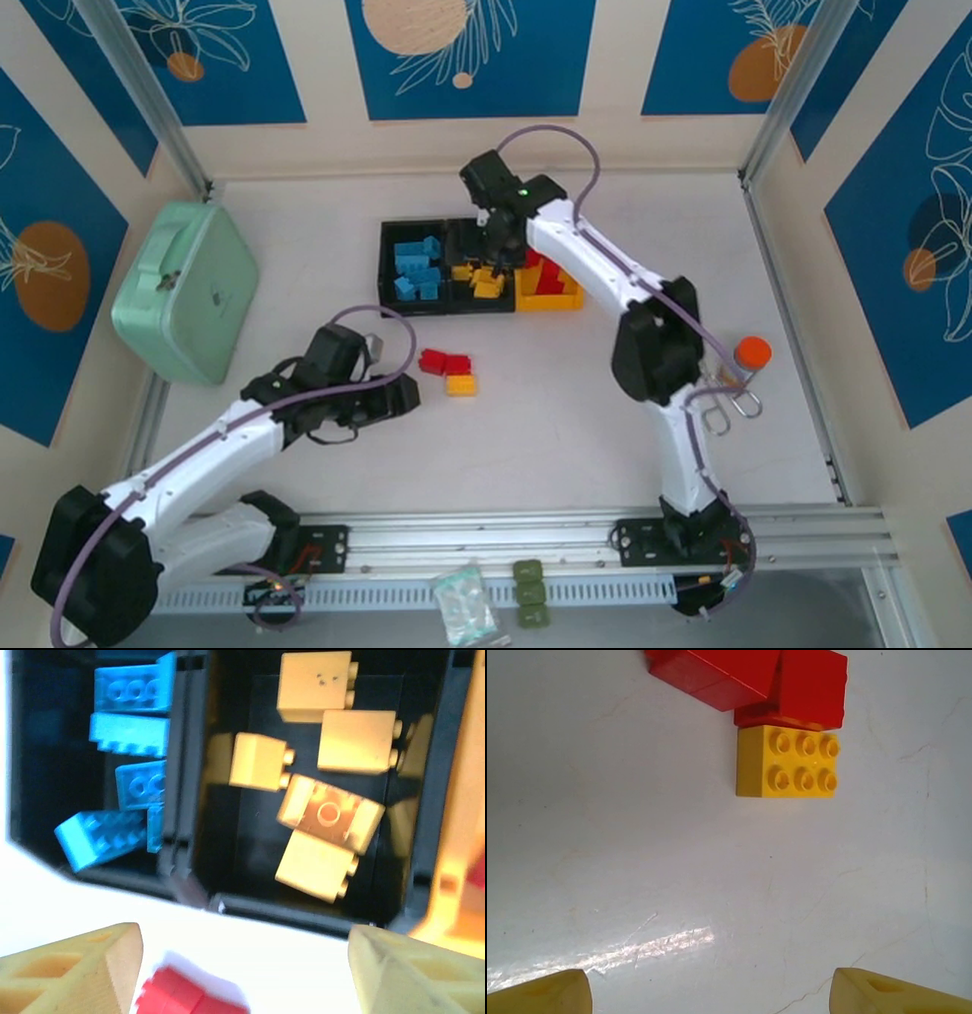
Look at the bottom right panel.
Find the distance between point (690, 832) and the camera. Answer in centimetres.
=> about 17.4 centimetres
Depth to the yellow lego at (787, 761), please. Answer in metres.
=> about 0.178 metres
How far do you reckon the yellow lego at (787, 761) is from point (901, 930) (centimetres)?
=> about 18.0 centimetres
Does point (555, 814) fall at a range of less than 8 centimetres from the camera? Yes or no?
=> no
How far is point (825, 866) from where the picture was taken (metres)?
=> about 0.230 metres
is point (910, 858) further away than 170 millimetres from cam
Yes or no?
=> yes
